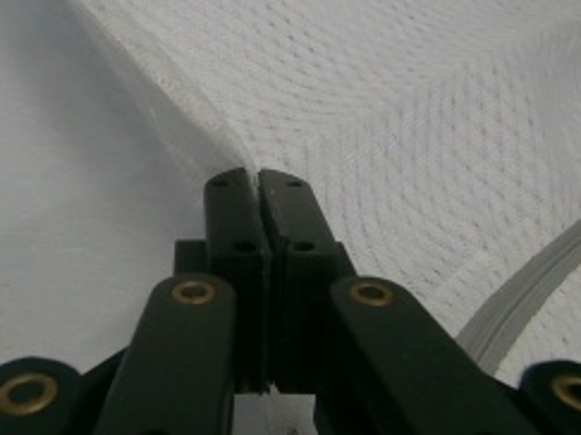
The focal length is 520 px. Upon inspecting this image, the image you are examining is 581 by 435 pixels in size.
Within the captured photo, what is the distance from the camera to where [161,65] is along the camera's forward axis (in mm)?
138

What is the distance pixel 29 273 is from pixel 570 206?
0.180 meters

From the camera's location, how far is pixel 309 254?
0.084 metres

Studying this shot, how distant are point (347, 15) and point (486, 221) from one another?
0.283ft

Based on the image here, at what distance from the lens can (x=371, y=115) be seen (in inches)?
6.87

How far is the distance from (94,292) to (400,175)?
0.331 feet

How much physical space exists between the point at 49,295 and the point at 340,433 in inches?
2.78

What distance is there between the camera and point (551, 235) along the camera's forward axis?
18.7cm

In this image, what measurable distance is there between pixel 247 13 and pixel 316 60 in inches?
1.09

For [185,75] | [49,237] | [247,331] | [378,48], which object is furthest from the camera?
[378,48]

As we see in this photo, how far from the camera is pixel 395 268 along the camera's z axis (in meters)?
0.153

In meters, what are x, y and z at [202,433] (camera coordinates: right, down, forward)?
(-0.009, 0.023, 0.053)

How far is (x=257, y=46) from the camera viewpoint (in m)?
0.166

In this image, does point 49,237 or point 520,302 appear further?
point 520,302

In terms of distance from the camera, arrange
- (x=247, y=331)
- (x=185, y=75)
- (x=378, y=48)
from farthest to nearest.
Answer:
(x=378, y=48) > (x=185, y=75) > (x=247, y=331)

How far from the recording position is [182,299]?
0.075 meters

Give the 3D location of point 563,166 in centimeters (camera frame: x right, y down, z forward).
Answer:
(9.9, -1.9, 20.7)

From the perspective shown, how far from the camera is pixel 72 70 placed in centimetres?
13.5

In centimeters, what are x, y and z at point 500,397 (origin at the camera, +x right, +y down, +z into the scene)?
(2.3, 2.0, 6.1)

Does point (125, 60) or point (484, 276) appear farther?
point (484, 276)

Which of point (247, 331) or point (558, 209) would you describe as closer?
point (247, 331)

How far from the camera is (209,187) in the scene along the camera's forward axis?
0.337 ft

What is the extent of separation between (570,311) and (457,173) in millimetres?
56
